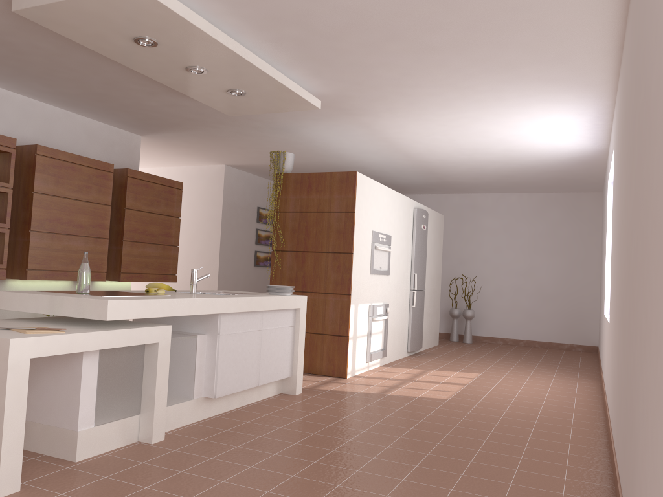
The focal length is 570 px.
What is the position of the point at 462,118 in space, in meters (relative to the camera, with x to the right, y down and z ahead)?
(1.22, -1.21, 5.33)

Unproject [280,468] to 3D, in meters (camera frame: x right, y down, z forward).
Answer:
(-0.25, 1.10, 2.87)

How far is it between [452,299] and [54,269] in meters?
6.52

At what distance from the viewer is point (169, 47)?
3627 mm

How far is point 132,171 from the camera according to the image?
6125 millimetres

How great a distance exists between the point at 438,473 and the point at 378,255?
345cm

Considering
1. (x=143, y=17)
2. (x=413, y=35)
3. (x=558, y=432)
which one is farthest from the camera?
(x=558, y=432)

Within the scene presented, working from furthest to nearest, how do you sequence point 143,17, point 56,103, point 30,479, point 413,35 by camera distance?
point 56,103 → point 413,35 → point 143,17 → point 30,479

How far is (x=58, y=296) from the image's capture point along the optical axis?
2922 mm

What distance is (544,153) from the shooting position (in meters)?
6.55

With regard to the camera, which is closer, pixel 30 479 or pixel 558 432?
pixel 30 479

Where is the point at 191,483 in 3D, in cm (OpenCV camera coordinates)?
(-63, 107, 261)

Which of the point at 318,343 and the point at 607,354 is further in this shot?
the point at 318,343

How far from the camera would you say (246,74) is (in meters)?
4.04

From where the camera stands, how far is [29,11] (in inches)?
126

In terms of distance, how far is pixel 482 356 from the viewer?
7648mm

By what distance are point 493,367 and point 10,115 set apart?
5.69m

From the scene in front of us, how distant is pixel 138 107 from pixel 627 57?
4246 mm

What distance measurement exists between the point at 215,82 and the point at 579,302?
704cm

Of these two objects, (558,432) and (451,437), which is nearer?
(451,437)

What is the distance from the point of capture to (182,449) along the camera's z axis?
308 cm

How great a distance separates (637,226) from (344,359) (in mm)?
3728

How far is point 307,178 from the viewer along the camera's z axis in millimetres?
5789
